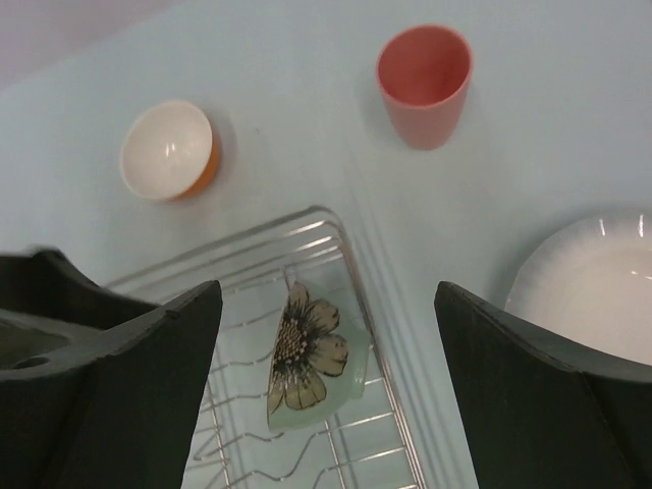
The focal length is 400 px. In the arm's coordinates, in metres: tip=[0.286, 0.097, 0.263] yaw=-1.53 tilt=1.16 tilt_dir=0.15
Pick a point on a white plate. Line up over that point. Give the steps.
White plate: at (583, 287)
Where the gripper would land: (394, 321)
Offset right in the image ≈ 0.163 m
Offset up in the image ≈ 0.022 m
Image right, in the arm's axes = (cos(yaw), sin(yaw)) = (cos(-1.53), sin(-1.53)) = (0.041, -0.999)
Image up, in the arm's axes = (-sin(yaw), cos(yaw)) = (0.999, 0.041)
Move = offset right × image right + offset up × image up = 0.163 × (0.041, -0.999) + 0.022 × (0.999, 0.041) = (0.029, -0.162) m
Goal = tip + move = (0.286, 0.097) + (0.029, -0.162) = (0.315, -0.065) m
Length of the move = √(0.029² + (-0.162)²) = 0.165 m
Lined up before the move (within 0.02 m)? 0.165 ≥ 0.02, so no
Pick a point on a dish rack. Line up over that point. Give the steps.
Dish rack: at (361, 448)
Where the gripper would land: (394, 321)
Offset right in the image ≈ -0.037 m
Offset up in the image ≈ -0.117 m
Image right, in the arm's axes = (cos(yaw), sin(yaw)) = (cos(-1.53), sin(-1.53)) = (0.041, -0.999)
Image up, in the arm's axes = (-sin(yaw), cos(yaw)) = (0.999, 0.041)
Move = offset right × image right + offset up × image up = -0.037 × (0.041, -0.999) + (-0.117) × (0.999, 0.041) = (-0.118, 0.032) m
Goal = tip + move = (0.286, 0.097) + (-0.118, 0.032) = (0.168, 0.129) m
Length of the move = √((-0.118)² + 0.032²) = 0.122 m
Lined up before the move (within 0.02 m)? 0.122 ≥ 0.02, so no
